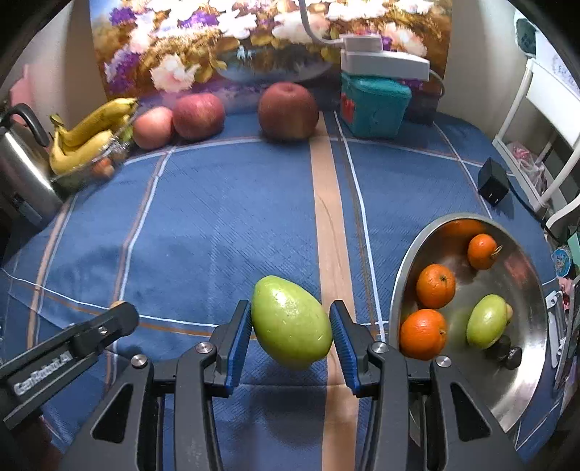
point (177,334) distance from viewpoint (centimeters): 15.7
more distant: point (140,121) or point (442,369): point (140,121)
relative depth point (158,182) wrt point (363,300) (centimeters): 7.0
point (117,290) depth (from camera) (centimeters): 17.4
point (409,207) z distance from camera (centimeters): 20.5
